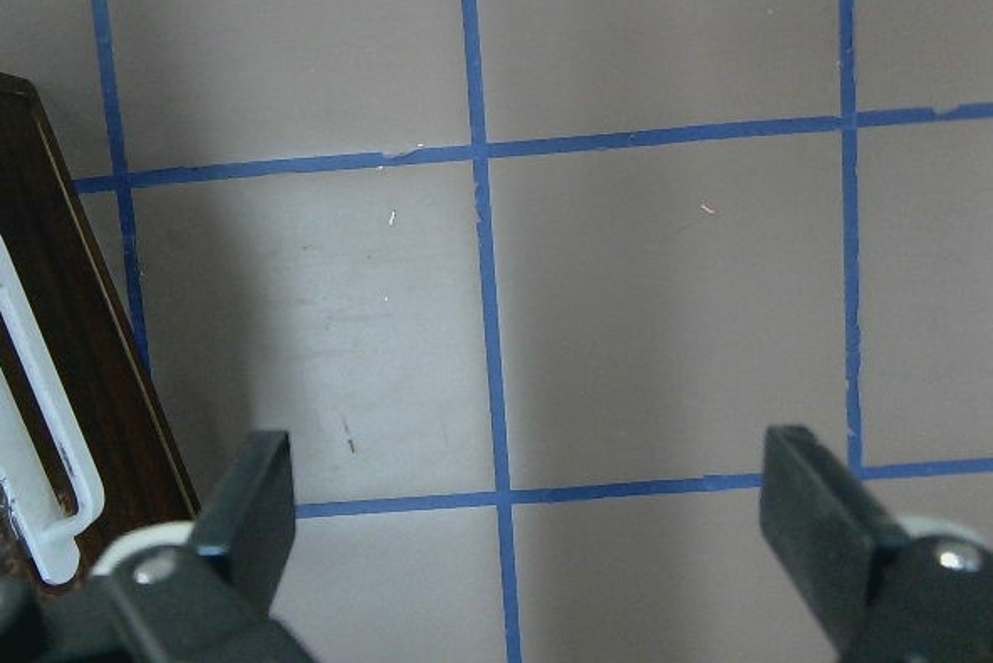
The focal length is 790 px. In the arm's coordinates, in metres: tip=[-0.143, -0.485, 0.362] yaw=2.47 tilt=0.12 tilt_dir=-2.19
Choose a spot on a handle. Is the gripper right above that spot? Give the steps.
Handle: at (47, 532)
Spot straight below the gripper: (504, 266)
Error right in the image ≈ -0.219 m
Error up in the image ≈ -0.106 m
Image right, in the arm's axes = (cos(yaw), sin(yaw)) = (cos(2.47), sin(2.47)) = (-0.783, 0.622)
Image up, in the arm's axes = (-sin(yaw), cos(yaw)) = (-0.622, -0.783)
Move = error right × image right + error up × image up = -0.219 × (-0.783, 0.622) + (-0.106) × (-0.622, -0.783) = (0.237, -0.053) m
New position = tip + move = (-0.143, -0.485) + (0.237, -0.053) = (0.094, -0.538) m
Length of the move = √(0.237² + (-0.053)²) = 0.243 m
Lined up (within 0.02 m)? 0.243 ≥ 0.02, so no
